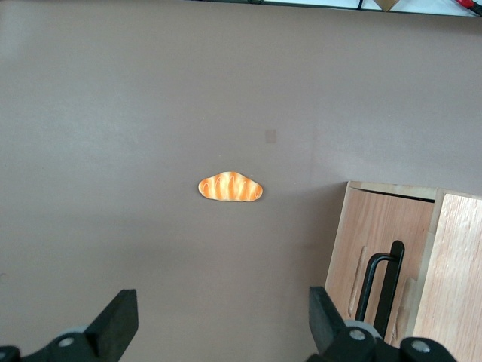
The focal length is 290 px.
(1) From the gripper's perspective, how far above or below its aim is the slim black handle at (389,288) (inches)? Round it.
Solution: 5 inches down
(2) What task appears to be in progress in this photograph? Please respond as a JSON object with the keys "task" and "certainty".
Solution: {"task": "handling the small striped item or the wooden cabinet with a gripper", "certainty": "low"}
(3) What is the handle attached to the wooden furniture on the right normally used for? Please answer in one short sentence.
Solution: It is normally used for pulling a door or drawer open and pushing it closed.
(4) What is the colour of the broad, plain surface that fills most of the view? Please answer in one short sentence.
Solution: The surface is grey.
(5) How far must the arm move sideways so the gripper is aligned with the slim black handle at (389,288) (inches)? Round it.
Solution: 8 inches right
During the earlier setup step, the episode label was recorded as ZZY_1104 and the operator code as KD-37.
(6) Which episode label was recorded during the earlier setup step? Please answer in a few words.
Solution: Episode label ZZY_1104.
